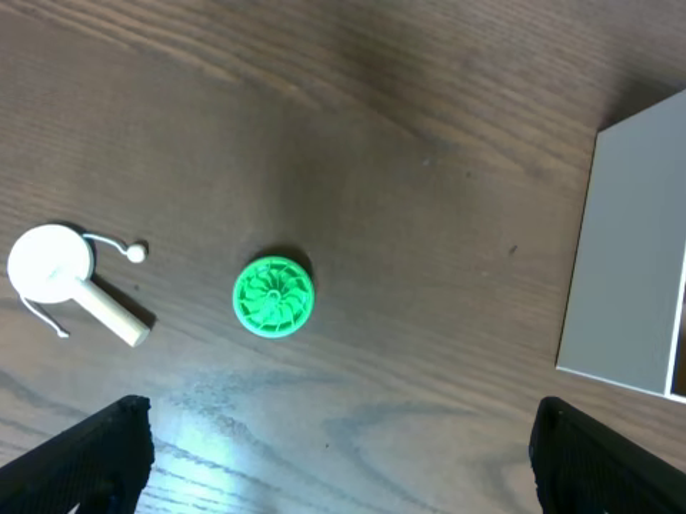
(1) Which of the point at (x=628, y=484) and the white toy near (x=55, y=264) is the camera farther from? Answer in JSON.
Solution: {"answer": "white toy near (x=55, y=264)"}
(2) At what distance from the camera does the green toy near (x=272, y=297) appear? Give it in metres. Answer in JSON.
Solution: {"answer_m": 0.296}
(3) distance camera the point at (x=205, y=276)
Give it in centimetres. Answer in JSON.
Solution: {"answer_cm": 31.6}
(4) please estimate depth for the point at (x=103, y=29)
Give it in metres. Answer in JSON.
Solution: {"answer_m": 0.318}
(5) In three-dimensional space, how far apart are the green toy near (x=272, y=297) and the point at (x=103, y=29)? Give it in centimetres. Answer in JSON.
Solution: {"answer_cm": 22.3}
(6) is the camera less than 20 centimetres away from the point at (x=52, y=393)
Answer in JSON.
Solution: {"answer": false}
